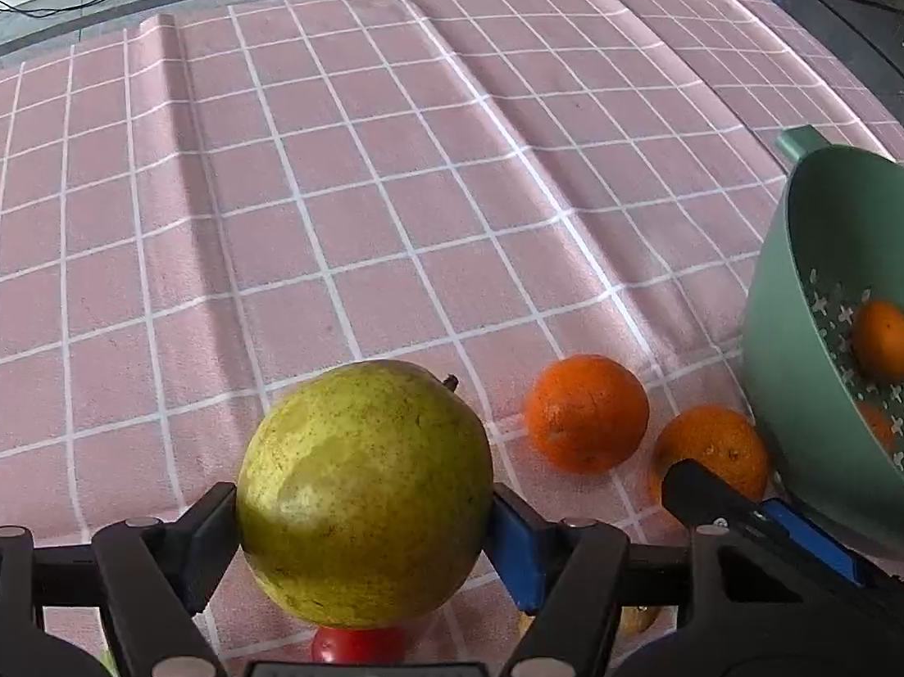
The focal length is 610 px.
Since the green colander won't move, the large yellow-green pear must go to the right in the image to meet it.
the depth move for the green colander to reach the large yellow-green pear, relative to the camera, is closer
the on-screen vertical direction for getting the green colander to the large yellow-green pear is down
